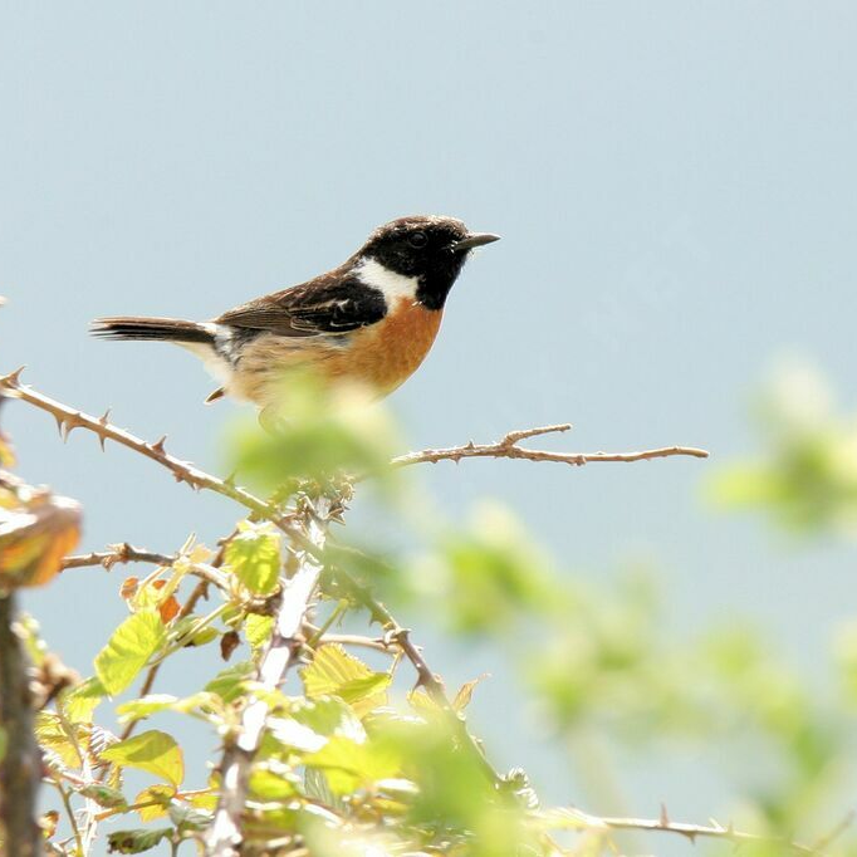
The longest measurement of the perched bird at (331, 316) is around 120 mm.
